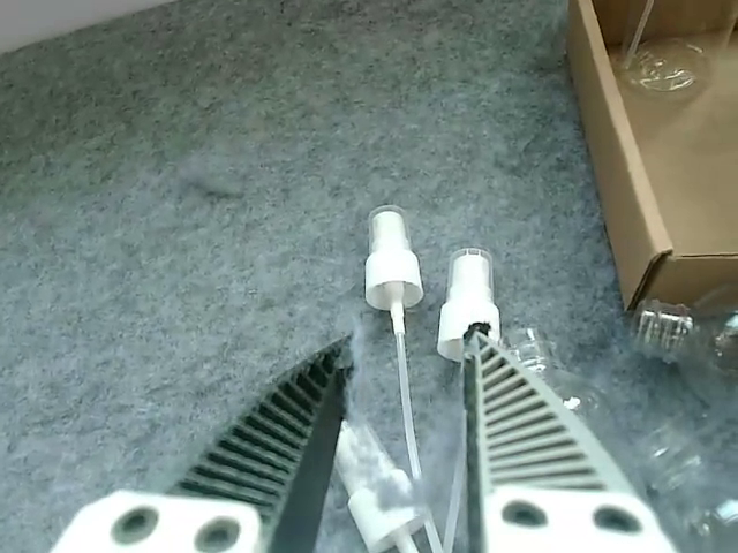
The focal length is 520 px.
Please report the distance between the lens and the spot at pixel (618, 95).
About 19.2 centimeters.
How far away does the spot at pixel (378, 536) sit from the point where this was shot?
About 15.8 centimeters.
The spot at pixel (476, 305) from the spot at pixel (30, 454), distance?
About 19.4 centimeters.
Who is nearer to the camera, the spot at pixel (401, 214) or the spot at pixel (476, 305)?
The spot at pixel (476, 305).
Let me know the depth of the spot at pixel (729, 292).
About 17.3 centimeters.
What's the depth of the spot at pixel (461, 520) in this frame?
About 17.2 centimeters.
